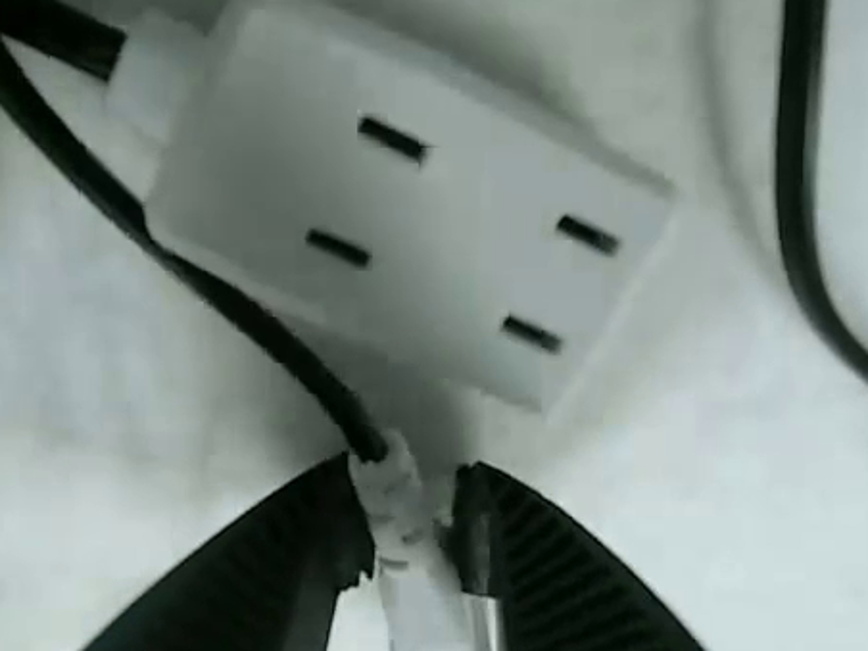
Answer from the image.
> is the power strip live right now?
Can't tell from a photo whether it has power.
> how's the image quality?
Soft, low-res, nearly colourless
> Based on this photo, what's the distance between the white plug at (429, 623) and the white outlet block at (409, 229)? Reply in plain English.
About 0.060 meters apart.
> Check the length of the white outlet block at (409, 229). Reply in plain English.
Around 0.054 meters, longest side.
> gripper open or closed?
It's partly open, with a pale cable end between the jaws.
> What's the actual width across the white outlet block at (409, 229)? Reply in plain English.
Around 0.032 meters across.
